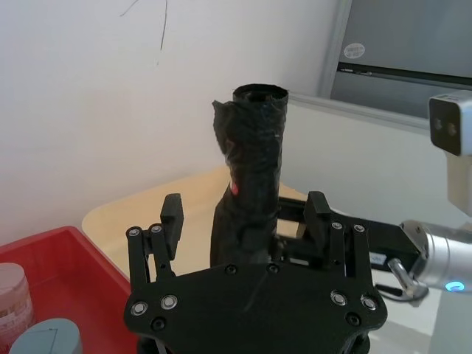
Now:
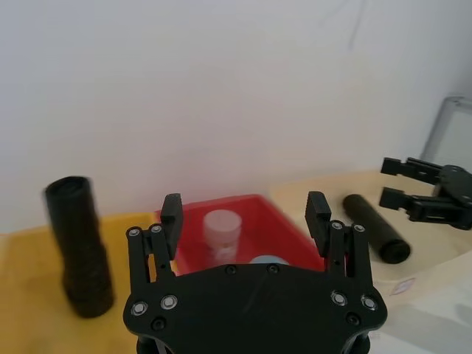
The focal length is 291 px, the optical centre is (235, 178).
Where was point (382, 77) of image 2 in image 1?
[208, 75]
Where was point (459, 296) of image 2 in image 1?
hidden
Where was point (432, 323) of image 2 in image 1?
hidden
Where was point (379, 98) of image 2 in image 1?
[209, 97]
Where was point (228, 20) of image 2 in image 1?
out of view
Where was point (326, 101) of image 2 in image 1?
[148, 102]
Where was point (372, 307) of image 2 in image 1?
on the gripper
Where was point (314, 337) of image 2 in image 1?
on the gripper
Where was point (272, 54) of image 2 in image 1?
[57, 48]
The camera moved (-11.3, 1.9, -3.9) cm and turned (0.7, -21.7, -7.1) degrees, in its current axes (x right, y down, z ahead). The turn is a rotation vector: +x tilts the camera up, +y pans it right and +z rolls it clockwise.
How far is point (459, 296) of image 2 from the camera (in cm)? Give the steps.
Match in image 1: hidden, so can't triangulate
Depth ≈ 50.2 cm
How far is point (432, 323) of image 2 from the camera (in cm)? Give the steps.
Match in image 1: hidden, so can't triangulate
Depth ≈ 43.5 cm
